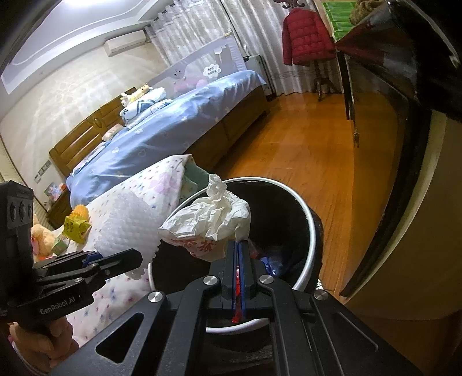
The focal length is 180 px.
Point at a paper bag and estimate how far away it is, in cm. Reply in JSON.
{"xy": [207, 220], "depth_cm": 13.2}
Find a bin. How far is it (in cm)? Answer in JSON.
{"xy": [310, 231], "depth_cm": 15.9}
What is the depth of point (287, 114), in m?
1.56
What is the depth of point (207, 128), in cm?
102.2
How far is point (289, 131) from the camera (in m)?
1.29
